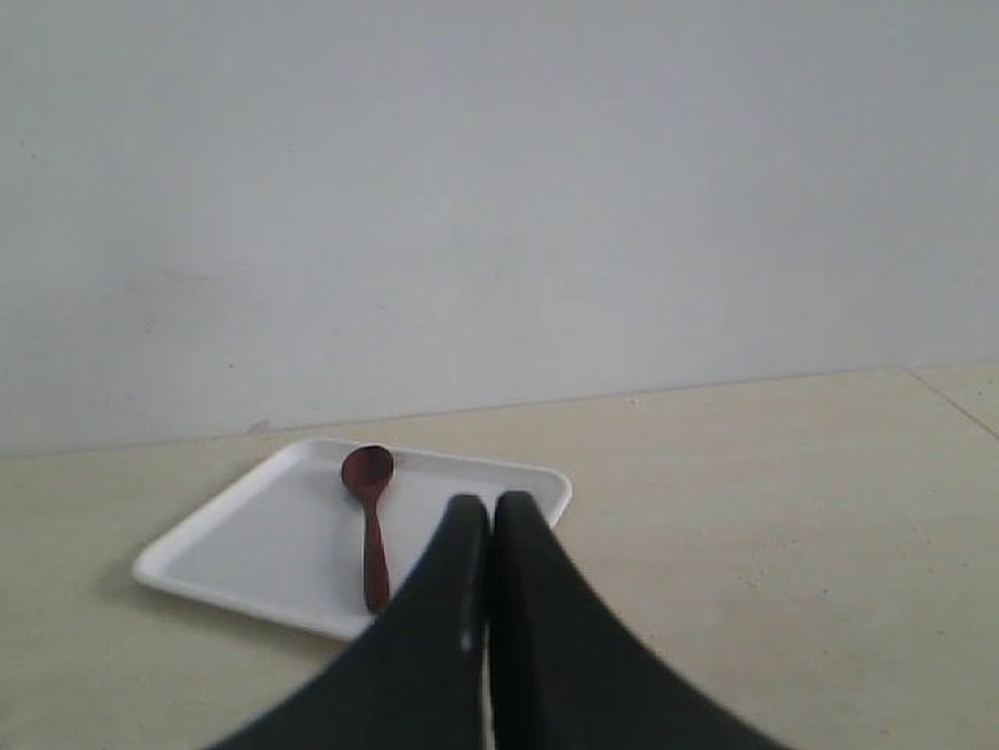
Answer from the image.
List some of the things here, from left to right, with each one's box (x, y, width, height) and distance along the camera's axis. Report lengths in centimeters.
- white tray: [133, 439, 438, 200]; 53.7 cm
- dark red spoon: [340, 445, 55, 169]; 59.8 cm

